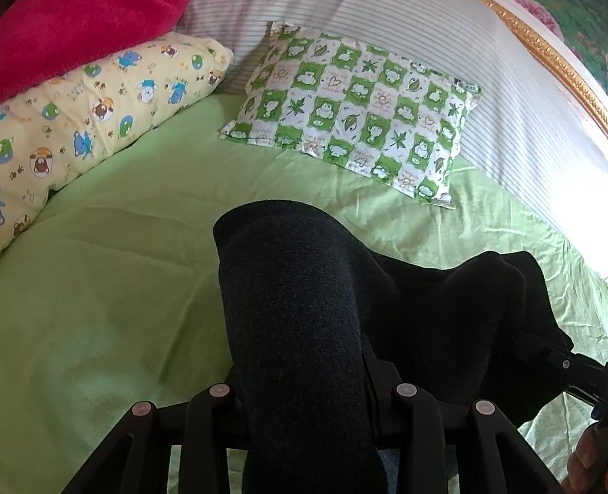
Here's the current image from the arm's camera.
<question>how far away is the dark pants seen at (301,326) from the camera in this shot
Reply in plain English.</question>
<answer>I'd say 8 centimetres.</answer>
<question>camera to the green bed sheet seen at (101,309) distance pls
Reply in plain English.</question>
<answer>Around 16 centimetres.</answer>
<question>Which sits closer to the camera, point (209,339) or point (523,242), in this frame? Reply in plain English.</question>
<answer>Closer: point (209,339)</answer>
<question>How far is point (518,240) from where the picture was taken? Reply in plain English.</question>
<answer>It's 41 centimetres away.</answer>
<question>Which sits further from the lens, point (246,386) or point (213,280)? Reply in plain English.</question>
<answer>That would be point (213,280).</answer>
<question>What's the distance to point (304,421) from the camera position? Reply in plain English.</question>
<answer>It's about 6 centimetres away.</answer>
